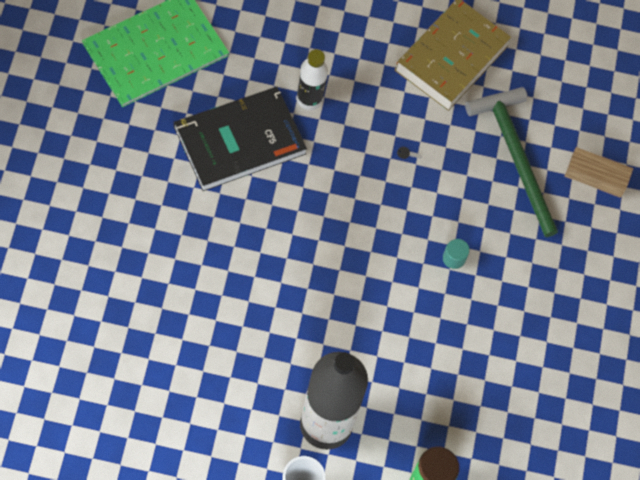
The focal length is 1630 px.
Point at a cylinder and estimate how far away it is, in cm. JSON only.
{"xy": [456, 254], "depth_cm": 280.6}
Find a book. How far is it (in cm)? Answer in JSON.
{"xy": [452, 54], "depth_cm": 297.4}
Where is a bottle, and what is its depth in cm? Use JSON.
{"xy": [333, 400], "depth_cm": 247.0}
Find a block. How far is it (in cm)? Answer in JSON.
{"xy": [598, 172], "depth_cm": 290.1}
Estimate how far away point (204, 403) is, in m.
2.70
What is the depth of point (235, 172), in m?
2.85
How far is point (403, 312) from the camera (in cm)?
279.8
